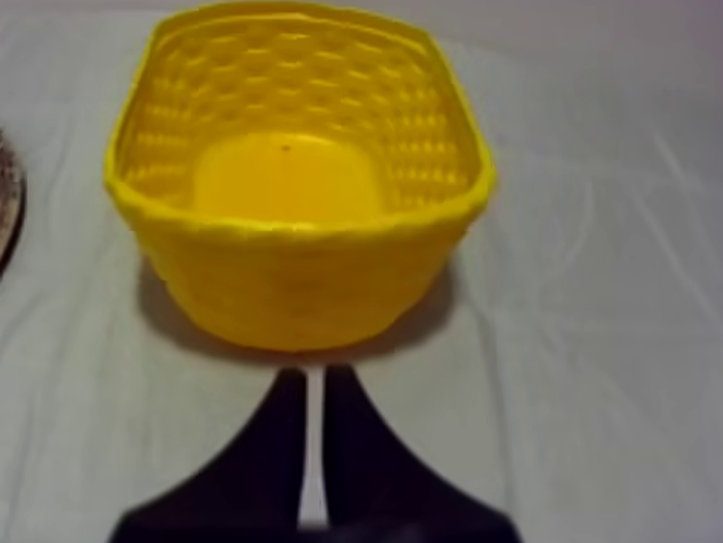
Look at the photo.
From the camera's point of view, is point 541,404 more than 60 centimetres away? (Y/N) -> N
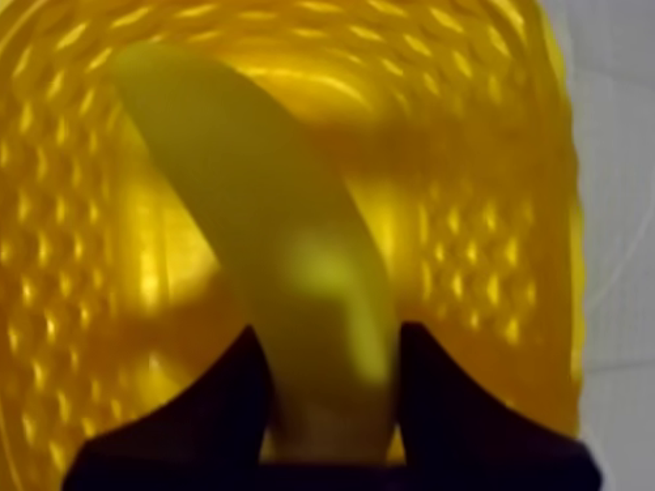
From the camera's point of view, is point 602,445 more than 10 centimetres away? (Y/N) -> Y
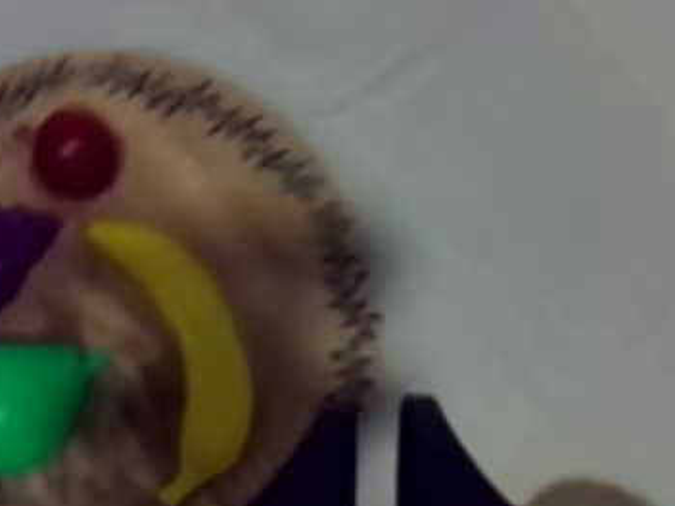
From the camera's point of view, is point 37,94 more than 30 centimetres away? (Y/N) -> Y
